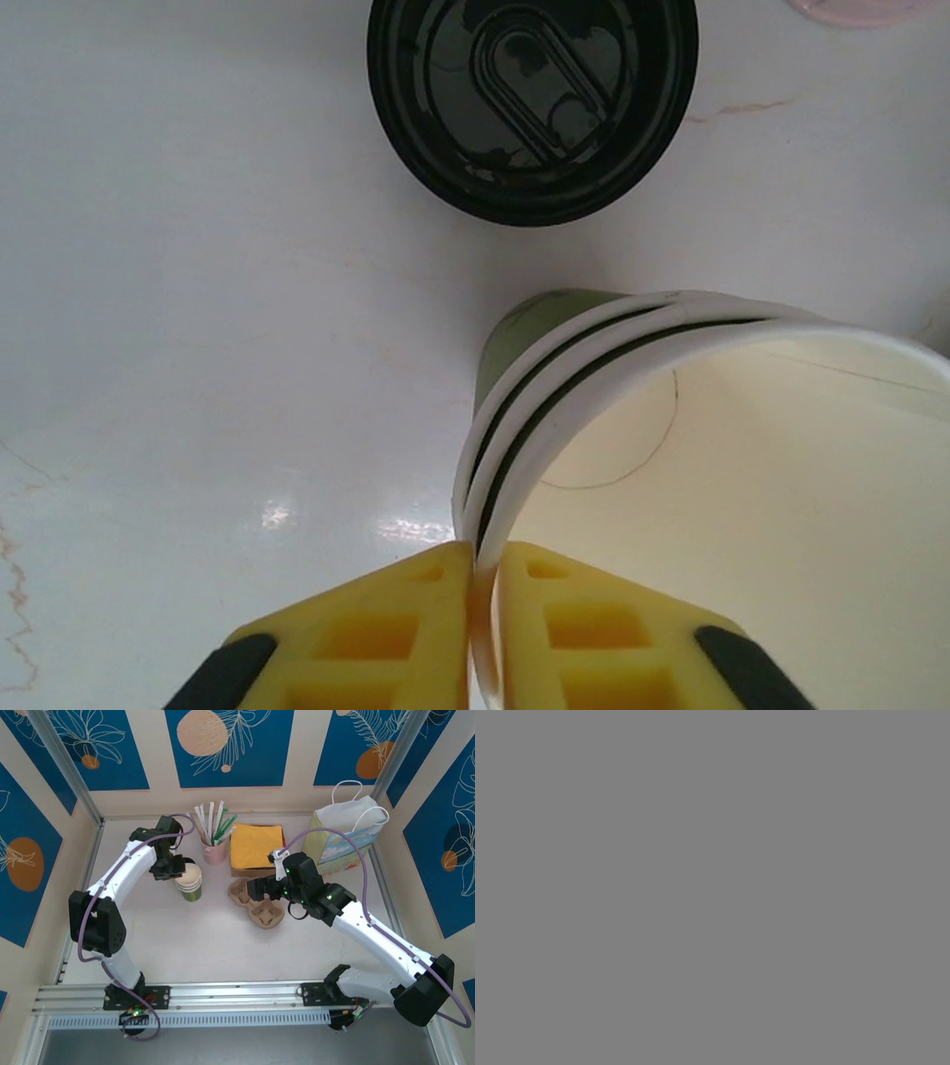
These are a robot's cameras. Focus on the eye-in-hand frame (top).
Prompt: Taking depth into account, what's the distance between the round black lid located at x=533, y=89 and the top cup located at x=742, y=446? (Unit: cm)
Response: 12.1 cm

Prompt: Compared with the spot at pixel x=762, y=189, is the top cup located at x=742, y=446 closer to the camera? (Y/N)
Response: Y

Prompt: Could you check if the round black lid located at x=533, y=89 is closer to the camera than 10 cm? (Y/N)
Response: N

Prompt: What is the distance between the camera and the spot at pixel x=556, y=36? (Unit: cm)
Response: 17.6 cm

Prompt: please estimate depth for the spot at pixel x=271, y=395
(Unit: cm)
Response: 22.1 cm

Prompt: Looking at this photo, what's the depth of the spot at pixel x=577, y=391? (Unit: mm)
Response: 84 mm

